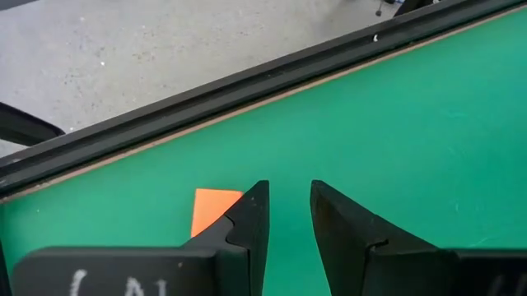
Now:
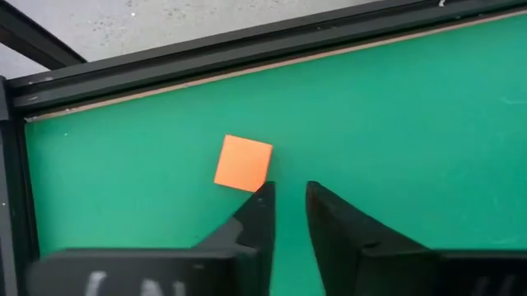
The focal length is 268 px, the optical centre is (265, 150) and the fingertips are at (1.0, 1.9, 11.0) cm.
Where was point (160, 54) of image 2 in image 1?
[130, 118]
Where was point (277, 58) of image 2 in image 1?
[236, 107]
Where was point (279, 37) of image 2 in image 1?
[235, 88]
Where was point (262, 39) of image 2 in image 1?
[219, 93]
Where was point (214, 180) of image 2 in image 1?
[191, 231]
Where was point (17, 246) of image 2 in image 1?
out of view
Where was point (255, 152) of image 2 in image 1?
[225, 201]
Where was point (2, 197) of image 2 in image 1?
out of view
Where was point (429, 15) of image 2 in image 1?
[367, 50]
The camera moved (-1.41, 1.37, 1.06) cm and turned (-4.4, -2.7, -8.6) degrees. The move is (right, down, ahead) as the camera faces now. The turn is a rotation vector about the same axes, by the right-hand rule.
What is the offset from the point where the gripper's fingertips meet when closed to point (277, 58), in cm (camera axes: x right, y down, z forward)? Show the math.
Same point in image 1: (236, 107)
Lens distortion: small
Without the rotation = (236, 107) rotated by (4.4, 2.7, 8.6) degrees = (257, 83)
Parallax in y = 83 − 58 = 25 px
Pixels from centre = 83 − 150 = -67 px
Depth = (focal length × move down − pixels from centre × move ahead) / parallax = (268 × 1.37 − (-67) × 1.06) / 25 = (367.16 − (-71.02)) / 25 = 438.18 / 25 = 17.5 cm
Right of the camera = (x − centre x) × depth / focal length = (277 − 265) × 17.5 / 268 = 0.8 cm
Down from the camera = (y − centre y) × depth / focal length = (58 − 150) × 17.5 / 268 = -6.0 cm
Offset = (right, down, depth) − fingertips = (0.8, -6.0, 17.5) − (1.0, 1.9, 11.0) = (-0.2, -7.9, 6.5) cm
Would closing now pinch that exact spot? no
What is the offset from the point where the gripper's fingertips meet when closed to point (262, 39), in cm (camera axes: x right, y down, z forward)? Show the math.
Same point in image 1: (219, 93)
Lens distortion: small
Without the rotation = (219, 93) rotated by (4.4, 2.7, 8.6) degrees = (242, 66)
Parallax in y = 66 − 39 = 27 px
Pixels from centre = 66 − 150 = -84 px
Depth = (focal length × move down − pixels from centre × move ahead) / parallax = (268 × 1.37 − (-84) × 1.06) / 27 = (367.16 − (-89.04)) / 27 = 456.2 / 27 = 16.9 cm
Right of the camera = (x − centre x) × depth / focal length = (262 − 265) × 16.9 / 268 = -0.2 cm
Down from the camera = (y − centre y) × depth / focal length = (39 − 150) × 16.9 / 268 = -7.0 cm
Offset = (right, down, depth) − fingertips = (-0.2, -7.0, 16.9) − (1.0, 1.9, 11.0) = (-1.2, -8.9, 5.9) cm
Would closing now pinch that exact spot? no
